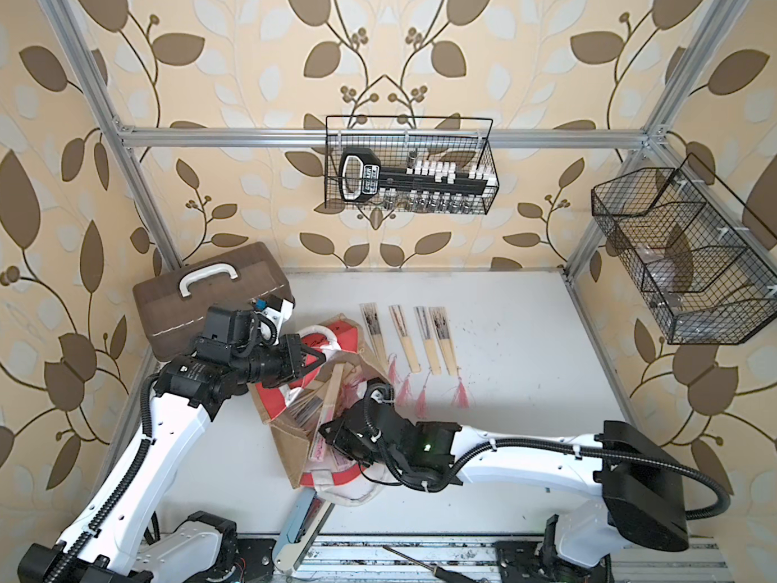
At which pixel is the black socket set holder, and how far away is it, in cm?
(362, 178), 85.3 cm
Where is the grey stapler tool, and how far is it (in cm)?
(310, 515), 78.4 cm
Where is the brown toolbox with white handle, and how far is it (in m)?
(177, 301), 0.893 m
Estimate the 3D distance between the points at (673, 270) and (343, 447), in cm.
71.5
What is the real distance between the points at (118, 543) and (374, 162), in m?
0.727
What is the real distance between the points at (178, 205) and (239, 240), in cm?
18.1
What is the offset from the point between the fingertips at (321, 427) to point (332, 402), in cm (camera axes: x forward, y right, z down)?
2.6, 1.9, -4.1
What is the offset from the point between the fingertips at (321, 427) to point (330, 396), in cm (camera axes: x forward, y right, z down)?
4.5, 1.5, -4.9
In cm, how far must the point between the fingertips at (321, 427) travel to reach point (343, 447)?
10.5
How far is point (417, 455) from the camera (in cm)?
58.7
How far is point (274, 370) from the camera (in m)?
0.632
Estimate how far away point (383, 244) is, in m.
1.195
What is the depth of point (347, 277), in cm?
122.1
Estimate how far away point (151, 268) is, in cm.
114.7
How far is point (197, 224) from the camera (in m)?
1.145
